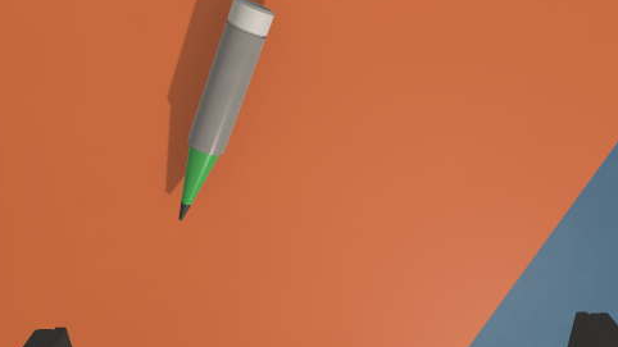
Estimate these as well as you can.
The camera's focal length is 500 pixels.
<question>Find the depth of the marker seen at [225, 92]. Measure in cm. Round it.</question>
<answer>around 19 centimeters</answer>
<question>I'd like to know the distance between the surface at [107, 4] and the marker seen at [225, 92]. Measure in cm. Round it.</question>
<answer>around 6 centimeters</answer>
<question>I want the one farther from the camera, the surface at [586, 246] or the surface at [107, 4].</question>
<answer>the surface at [586, 246]</answer>
